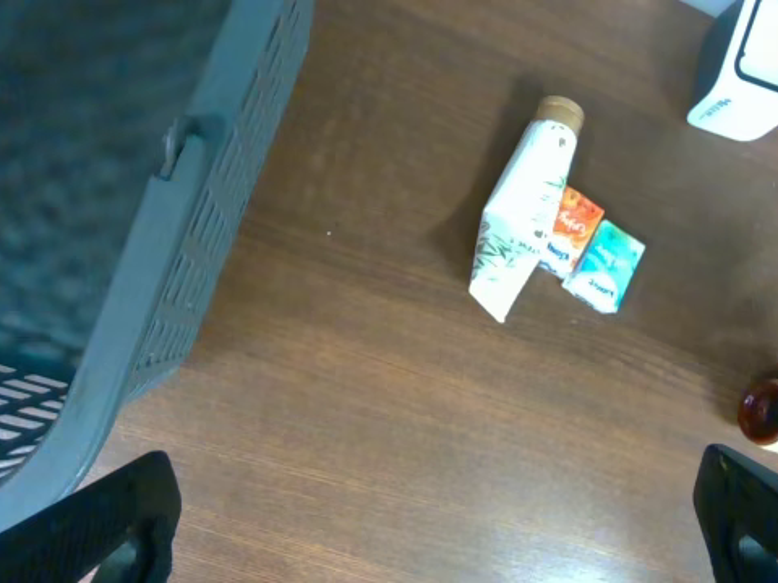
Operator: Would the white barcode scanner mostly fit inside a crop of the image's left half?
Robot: no
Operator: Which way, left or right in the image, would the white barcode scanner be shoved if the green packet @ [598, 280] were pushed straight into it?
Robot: right
